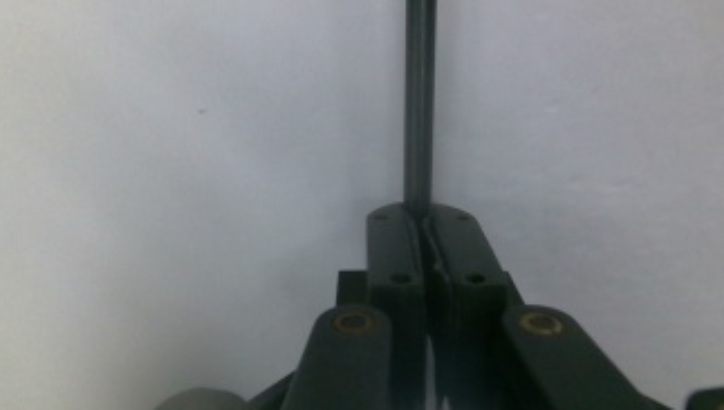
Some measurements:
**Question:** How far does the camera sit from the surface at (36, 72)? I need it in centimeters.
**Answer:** 11.6

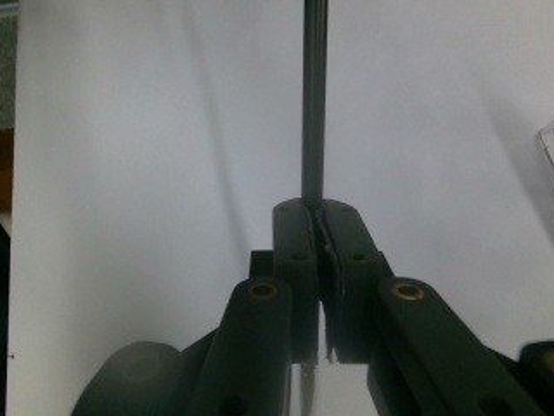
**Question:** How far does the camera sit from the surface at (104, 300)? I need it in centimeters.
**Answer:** 19.0

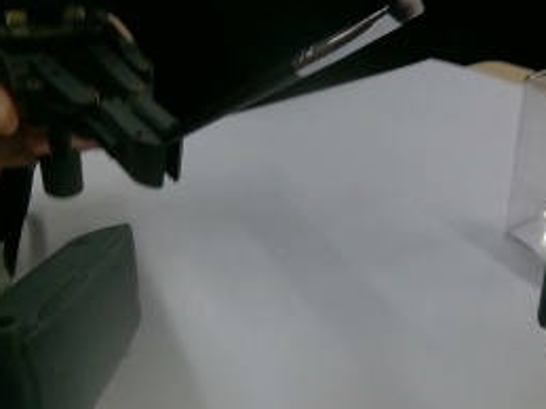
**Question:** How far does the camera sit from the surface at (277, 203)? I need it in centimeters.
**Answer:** 35.6

